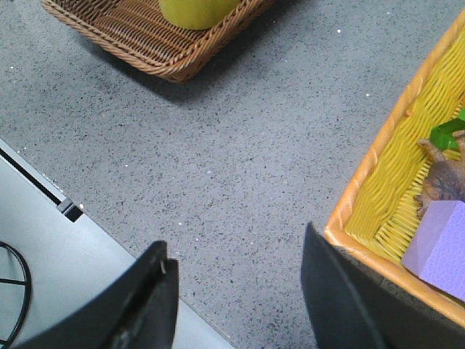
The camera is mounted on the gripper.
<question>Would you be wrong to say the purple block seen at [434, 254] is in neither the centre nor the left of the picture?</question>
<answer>no</answer>
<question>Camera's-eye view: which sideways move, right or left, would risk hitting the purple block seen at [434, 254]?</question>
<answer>right</answer>
